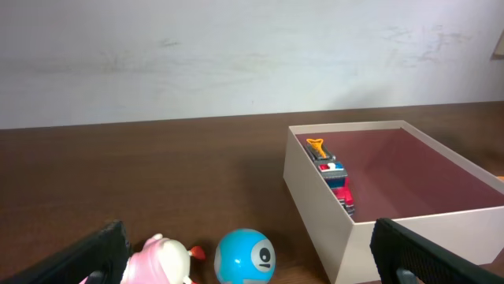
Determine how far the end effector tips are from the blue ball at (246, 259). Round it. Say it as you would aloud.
Fifteen centimetres.
